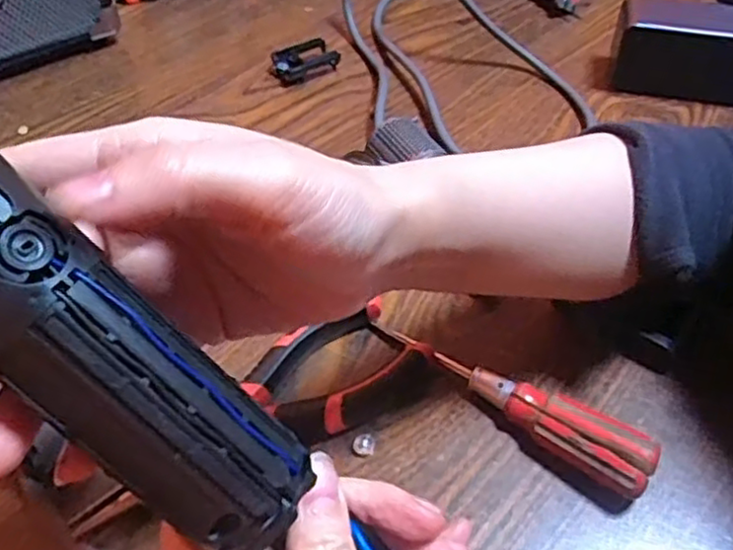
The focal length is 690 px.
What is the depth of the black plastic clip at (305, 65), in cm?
52.2
